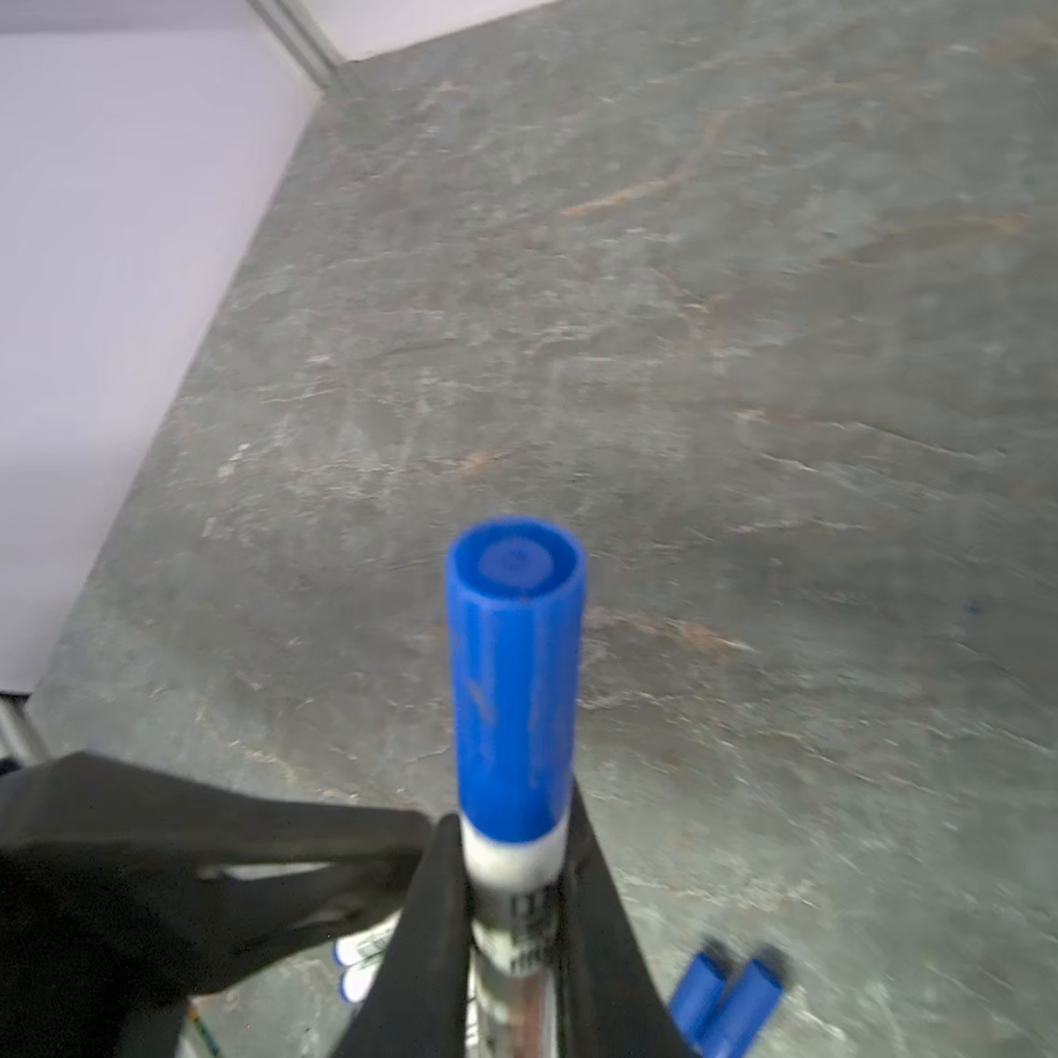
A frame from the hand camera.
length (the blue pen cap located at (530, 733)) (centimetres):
3.6
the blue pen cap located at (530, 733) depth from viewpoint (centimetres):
5.8
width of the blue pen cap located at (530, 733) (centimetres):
1.2
